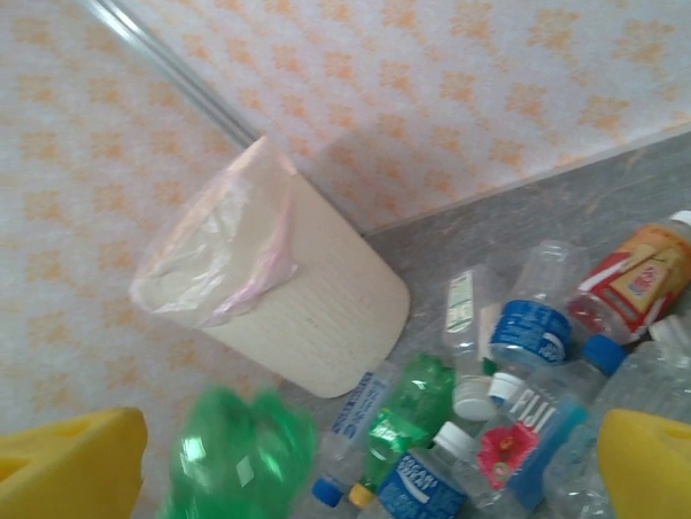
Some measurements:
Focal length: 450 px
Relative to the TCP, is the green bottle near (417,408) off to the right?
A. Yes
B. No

A

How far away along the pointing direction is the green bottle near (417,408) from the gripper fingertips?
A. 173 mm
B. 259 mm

B

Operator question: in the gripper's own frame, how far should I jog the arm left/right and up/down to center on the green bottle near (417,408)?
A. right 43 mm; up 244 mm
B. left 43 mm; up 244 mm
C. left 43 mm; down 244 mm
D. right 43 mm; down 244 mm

D

